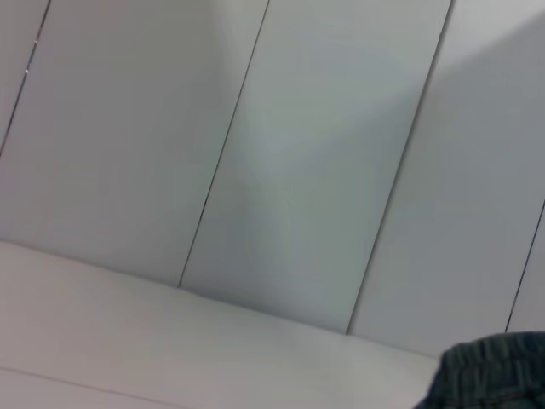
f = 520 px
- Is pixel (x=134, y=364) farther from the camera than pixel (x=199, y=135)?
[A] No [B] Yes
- [A]
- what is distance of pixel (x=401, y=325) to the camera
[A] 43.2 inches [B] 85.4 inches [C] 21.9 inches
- [A]
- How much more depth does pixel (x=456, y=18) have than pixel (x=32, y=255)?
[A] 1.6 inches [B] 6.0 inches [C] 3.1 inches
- [B]
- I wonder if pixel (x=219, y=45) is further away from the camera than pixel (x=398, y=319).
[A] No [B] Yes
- [A]
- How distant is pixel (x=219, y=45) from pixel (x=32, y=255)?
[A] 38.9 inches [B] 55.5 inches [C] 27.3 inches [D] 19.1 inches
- [D]
